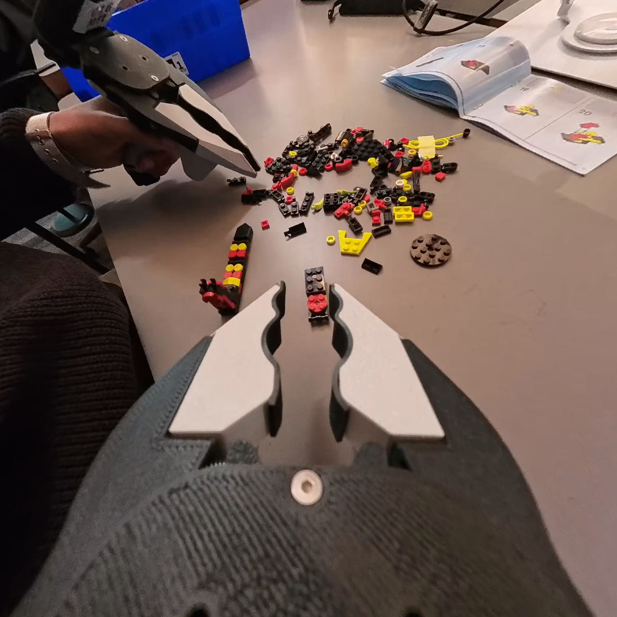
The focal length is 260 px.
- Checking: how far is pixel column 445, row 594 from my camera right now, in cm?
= 4
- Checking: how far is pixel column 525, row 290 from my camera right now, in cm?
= 19
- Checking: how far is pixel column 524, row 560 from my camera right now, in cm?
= 4
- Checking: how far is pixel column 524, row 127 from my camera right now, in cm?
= 26
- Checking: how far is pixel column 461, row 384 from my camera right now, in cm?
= 17
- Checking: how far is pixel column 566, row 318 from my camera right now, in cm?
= 18
